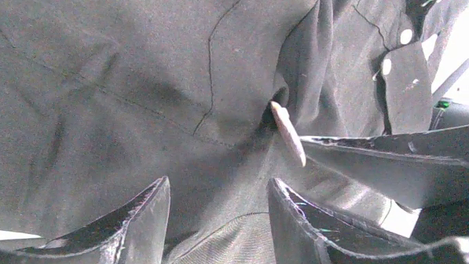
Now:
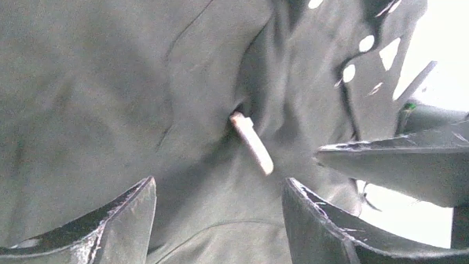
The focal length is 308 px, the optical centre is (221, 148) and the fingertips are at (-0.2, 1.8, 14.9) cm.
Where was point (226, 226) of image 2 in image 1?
[256, 216]
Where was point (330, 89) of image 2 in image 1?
[366, 82]
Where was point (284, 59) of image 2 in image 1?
[327, 47]
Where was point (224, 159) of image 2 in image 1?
[258, 148]
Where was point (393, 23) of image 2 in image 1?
[435, 16]
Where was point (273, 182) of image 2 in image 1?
[306, 174]
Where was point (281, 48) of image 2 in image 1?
[324, 35]
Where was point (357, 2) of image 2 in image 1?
out of view
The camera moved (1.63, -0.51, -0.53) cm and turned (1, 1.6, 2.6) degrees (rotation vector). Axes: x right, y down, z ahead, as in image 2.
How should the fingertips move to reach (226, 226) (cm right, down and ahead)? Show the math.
Match in image 1: (256, 216)
Lens distortion: small
Corrected for the turn = (256, 216) rotated by (-1, -1.6, -2.6) degrees = (251, 220)
Parallax in x = 251 - 226 = 25 px
Pixels from centre = 251 - 221 = 30 px
Depth = (focal length · move right - pixels from centre · move ahead) / parallax = (308 · 1.63 - 30 · (-0.53)) / 25 = (502.04 - (-15.9)) / 25 = 517.94 / 25 = 20.7 cm
Right of the camera = (x - centre x) · depth / focal length = (226 - 221) · 20.7 / 308 = 0.3 cm
Down from the camera = (y - centre y) · depth / focal length = (226 - 148) · 20.7 / 308 = 5.2 cm
From the fingertips = (right, down, depth) - fingertips = (0.3, 5.2, 20.7) - (-0.2, 1.8, 14.9) = (0.5, 3.4, 5.8) cm
Is that point where the fingertips would close? no
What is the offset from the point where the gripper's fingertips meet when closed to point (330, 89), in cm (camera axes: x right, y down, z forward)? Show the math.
Match in image 1: (366, 82)
Lens distortion: small
Corrected for the turn = (366, 82) rotated by (-1, -1.6, -2.6) degrees = (352, 82)
Parallax in x = 352 - 330 = 22 px
Pixels from centre = 352 - 221 = 131 px
Depth = (focal length · move right - pixels from centre · move ahead) / parallax = (308 · 1.63 - 131 · (-0.53)) / 22 = (502.04 - (-69.43)) / 22 = 571.47 / 22 = 26.0 cm
Right of the camera = (x - centre x) · depth / focal length = (330 - 221) · 26.0 / 308 = 9.2 cm
Down from the camera = (y - centre y) · depth / focal length = (89 - 148) · 26.0 / 308 = -5.0 cm
From the fingertips = (right, down, depth) - fingertips = (9.2, -5.0, 26.0) - (-0.2, 1.8, 14.9) = (9.4, -6.8, 11.1) cm
Is that point where the fingertips would close? no
